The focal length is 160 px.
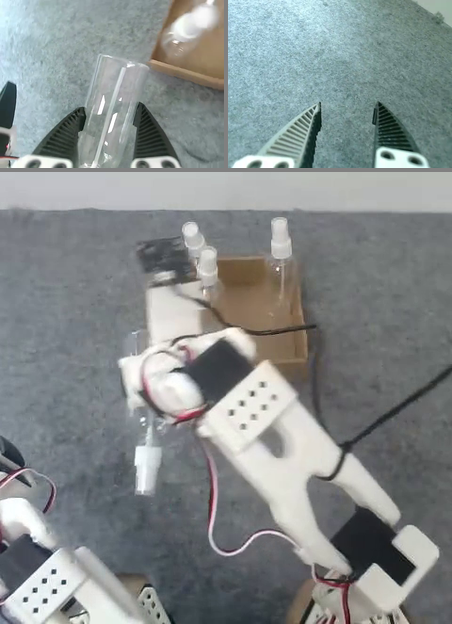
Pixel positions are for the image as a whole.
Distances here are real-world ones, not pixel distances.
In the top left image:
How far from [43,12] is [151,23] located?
0.758 ft

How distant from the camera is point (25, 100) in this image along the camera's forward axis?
325mm

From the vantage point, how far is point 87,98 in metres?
0.29

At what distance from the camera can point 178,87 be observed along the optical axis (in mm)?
251

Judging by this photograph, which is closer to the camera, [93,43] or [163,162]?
[163,162]

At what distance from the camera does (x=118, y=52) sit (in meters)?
0.29

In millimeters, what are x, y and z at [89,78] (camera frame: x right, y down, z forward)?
(-48, -10, 296)

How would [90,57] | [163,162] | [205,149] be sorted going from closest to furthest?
[163,162] → [205,149] → [90,57]

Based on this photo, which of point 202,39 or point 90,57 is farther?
point 90,57

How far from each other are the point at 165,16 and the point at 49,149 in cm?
27.5

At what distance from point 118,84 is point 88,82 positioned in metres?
0.17

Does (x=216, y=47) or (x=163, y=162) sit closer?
(x=163, y=162)

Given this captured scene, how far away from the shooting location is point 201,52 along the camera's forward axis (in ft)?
0.81

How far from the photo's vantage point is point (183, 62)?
251 mm

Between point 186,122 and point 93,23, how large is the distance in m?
0.24

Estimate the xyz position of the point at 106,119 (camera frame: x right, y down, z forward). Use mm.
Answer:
(-8, 29, 133)

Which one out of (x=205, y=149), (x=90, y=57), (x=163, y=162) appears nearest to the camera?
(x=163, y=162)

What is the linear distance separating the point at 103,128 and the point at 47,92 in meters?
0.22

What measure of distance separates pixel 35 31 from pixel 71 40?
92 mm

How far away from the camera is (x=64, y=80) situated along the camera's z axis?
0.31m

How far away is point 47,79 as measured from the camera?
0.32 m

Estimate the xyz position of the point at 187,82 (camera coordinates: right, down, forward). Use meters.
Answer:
(0.113, -0.002, 0.248)

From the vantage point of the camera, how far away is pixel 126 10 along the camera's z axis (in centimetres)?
29.5
